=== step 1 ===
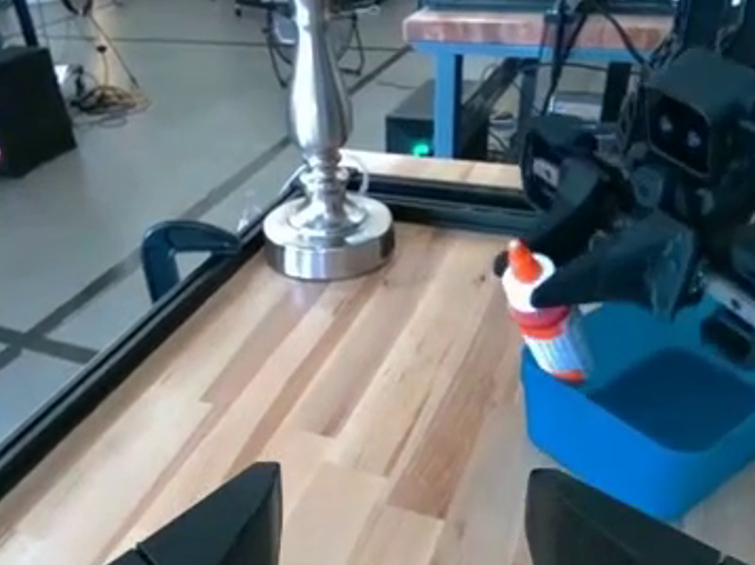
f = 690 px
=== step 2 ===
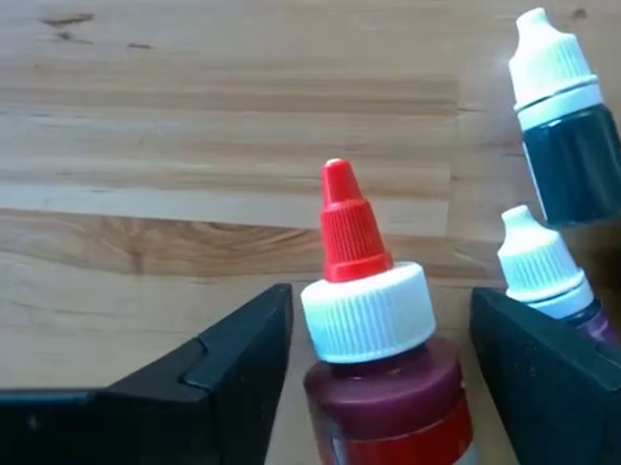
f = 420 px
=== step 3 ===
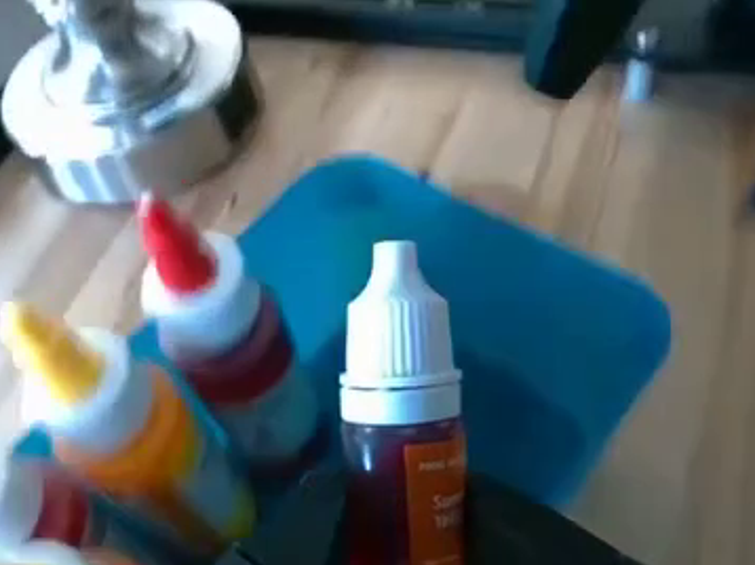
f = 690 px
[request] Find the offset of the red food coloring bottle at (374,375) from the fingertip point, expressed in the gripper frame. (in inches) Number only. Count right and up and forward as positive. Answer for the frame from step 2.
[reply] -0.2, -0.1, -0.9
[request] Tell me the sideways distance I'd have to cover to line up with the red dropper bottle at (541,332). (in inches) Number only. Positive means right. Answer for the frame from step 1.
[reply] +3.6
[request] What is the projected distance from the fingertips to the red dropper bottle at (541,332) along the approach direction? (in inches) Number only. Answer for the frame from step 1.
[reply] 10.6
